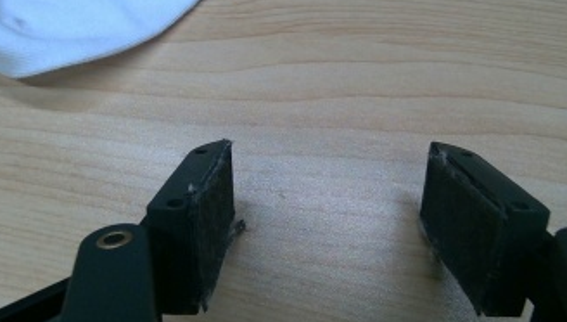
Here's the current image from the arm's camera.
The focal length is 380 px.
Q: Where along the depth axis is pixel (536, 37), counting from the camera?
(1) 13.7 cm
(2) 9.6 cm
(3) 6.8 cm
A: (1)
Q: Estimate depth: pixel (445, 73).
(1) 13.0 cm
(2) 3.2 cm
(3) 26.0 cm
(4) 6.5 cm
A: (1)
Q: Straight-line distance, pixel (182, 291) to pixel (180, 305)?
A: 0.3 cm
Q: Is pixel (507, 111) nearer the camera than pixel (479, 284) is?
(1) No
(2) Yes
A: (1)
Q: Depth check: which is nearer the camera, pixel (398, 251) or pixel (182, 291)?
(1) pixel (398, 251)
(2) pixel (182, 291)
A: (2)
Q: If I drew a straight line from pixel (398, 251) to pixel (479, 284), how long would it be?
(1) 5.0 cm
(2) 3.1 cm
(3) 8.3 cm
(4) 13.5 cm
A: (2)
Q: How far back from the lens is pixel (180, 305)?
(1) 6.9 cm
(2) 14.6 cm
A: (1)
